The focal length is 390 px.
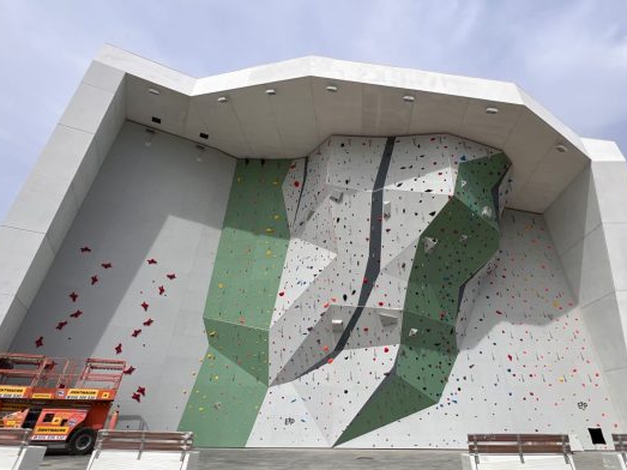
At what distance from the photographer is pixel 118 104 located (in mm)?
12448

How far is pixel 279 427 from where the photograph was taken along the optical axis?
10763 millimetres

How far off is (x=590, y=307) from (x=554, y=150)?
559 centimetres

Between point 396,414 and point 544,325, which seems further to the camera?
point 544,325

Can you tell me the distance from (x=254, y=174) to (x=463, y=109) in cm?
758

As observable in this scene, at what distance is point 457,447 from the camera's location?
10.6 metres

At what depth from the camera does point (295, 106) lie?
1218 cm

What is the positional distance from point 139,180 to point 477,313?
1224 cm

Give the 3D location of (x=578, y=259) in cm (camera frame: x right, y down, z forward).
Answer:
(961, 89, 1344)

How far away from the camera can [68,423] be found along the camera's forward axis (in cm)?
843

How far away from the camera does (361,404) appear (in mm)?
10565

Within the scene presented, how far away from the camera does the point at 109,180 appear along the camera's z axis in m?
13.0

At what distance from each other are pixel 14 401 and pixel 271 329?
5894 mm

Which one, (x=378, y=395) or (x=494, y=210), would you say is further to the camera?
(x=494, y=210)

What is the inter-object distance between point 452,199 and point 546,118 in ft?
13.0

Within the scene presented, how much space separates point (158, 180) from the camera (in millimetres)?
13693

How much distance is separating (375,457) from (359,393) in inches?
93.0

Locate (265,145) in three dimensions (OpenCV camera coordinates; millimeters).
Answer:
(-1645, -3156, 14078)

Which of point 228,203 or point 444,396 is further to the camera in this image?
point 228,203

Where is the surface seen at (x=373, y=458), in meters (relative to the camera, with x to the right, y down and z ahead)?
(1.26, 4.62, 8.05)

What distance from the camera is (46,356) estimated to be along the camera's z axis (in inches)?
394
